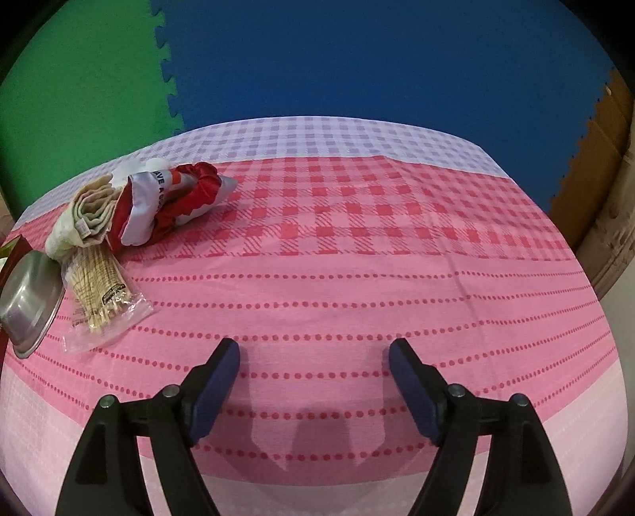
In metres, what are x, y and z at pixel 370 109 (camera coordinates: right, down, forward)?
(0.098, -0.281, 0.339)

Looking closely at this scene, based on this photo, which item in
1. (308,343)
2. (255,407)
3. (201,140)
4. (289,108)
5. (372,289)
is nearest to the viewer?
(255,407)

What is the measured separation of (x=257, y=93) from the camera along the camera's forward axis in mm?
314

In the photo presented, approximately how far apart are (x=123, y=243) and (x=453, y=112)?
1.715 feet

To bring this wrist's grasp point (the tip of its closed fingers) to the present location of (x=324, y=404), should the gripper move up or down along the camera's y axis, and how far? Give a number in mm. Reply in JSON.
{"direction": "down", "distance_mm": 25}

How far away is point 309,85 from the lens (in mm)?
308

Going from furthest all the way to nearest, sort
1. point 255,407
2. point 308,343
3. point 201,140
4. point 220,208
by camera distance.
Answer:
point 201,140 → point 220,208 → point 308,343 → point 255,407

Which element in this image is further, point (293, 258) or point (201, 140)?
point (201, 140)

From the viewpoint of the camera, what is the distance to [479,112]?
31.3 centimetres

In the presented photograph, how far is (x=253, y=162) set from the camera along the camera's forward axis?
25.8 cm

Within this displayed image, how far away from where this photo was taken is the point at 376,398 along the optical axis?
0.104 meters

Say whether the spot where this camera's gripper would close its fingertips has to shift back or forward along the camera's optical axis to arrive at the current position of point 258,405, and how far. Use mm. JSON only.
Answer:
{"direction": "back", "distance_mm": 27}

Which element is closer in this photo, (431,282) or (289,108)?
(431,282)

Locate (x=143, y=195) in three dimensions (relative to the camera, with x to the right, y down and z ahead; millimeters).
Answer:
(-103, -48, 116)

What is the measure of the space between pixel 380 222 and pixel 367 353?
10.7 centimetres

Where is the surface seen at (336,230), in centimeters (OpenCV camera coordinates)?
(1.7, -3.2, 17.6)

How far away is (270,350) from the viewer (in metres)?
0.120

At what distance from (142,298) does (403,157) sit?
0.318m

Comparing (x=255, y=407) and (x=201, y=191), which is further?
(x=201, y=191)

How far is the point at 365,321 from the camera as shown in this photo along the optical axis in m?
0.131

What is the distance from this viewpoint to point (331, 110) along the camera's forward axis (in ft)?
1.127

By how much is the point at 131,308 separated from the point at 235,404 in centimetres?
9.8

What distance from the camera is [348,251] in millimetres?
164

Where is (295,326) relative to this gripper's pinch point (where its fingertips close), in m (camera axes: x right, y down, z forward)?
(-0.010, -0.008, 0.000)

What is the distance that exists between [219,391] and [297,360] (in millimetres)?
44

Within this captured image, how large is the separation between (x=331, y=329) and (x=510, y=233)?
206 mm

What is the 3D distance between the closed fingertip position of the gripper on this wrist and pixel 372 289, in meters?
0.047
